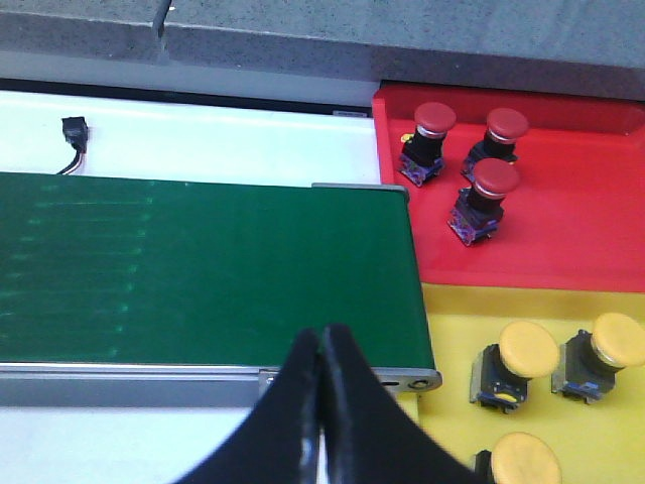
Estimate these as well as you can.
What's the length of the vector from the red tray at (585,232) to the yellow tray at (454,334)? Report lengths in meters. 0.183 m
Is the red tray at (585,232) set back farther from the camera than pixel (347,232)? yep
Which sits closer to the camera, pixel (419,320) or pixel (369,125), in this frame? pixel (419,320)
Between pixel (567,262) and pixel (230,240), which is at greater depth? pixel (567,262)
